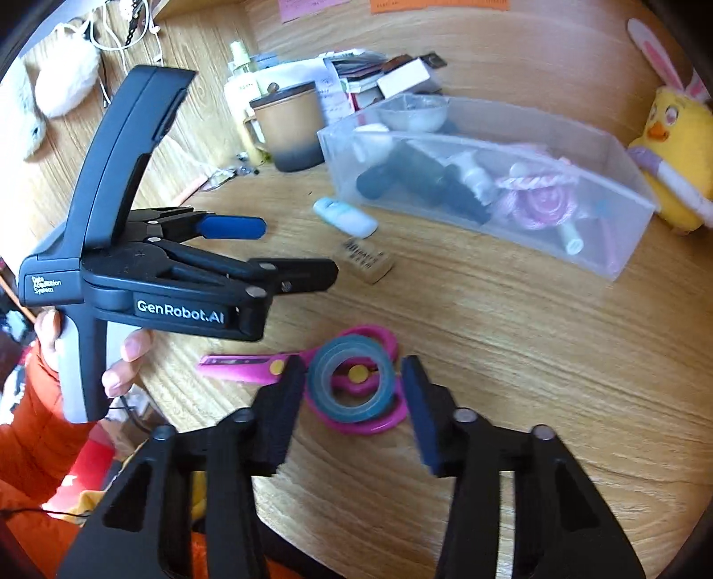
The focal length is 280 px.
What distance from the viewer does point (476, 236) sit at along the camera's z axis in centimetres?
19.1

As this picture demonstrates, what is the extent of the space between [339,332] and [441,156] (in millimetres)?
132

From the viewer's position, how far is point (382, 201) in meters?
0.23

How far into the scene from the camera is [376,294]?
17.6 centimetres

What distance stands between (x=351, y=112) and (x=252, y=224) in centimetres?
24.1

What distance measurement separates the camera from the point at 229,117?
400mm

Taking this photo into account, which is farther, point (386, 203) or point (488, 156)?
point (386, 203)

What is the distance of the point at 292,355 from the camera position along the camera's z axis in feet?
0.37

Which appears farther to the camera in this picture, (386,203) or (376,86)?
(376,86)

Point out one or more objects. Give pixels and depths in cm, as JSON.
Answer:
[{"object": "blue tape roll", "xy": [352, 379], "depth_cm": 13.1}]

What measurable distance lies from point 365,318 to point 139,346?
13.3 centimetres

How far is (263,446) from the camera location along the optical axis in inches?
2.61

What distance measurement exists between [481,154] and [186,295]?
0.17m

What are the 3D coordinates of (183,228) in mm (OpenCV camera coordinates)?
(-112, -45, 156)

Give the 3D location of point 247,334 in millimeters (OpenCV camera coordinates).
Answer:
(-38, 14, 96)

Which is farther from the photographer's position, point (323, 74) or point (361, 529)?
point (323, 74)

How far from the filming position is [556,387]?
109 millimetres

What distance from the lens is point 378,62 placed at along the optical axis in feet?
0.93
